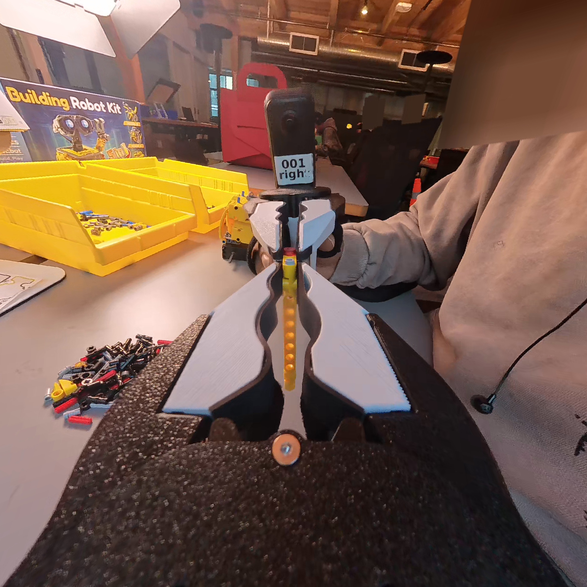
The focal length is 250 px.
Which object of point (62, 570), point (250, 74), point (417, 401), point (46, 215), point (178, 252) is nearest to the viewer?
point (62, 570)

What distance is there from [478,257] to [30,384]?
42.9cm

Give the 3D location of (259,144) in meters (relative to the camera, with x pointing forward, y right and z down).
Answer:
(0.975, -0.135, -0.589)

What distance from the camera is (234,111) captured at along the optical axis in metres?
0.934

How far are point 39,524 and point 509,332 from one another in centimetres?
34.4

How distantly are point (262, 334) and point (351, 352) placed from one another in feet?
0.110

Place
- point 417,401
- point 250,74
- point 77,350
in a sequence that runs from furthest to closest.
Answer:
1. point 250,74
2. point 77,350
3. point 417,401

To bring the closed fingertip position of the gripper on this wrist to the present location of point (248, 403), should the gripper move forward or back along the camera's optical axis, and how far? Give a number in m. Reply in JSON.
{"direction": "back", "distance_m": 0.085}

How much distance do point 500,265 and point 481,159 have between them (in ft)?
0.536

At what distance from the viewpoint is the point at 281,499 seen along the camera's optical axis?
4.5cm

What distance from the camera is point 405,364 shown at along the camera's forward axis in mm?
76

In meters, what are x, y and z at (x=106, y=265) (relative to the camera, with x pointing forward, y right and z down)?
(0.351, -0.266, -0.039)

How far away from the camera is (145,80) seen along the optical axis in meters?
2.697

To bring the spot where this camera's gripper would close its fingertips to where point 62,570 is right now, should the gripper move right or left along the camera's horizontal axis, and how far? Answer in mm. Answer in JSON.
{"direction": "left", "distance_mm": 36}

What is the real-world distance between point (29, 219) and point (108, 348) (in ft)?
0.792

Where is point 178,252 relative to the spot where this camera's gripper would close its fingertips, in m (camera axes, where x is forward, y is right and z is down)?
(0.298, -0.210, -0.060)

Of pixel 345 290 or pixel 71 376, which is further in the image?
pixel 345 290

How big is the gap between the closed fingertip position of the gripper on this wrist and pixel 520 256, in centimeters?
19.4

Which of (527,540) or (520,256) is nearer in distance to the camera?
(527,540)

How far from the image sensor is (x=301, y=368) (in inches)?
10.44

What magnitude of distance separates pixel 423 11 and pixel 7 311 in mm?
7043

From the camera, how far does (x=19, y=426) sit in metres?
0.185

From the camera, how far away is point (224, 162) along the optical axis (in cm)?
107.5

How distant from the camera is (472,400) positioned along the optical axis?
20.0cm

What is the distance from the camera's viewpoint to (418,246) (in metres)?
0.380

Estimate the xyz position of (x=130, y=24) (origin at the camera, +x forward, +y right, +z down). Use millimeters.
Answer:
(505, -334, -551)
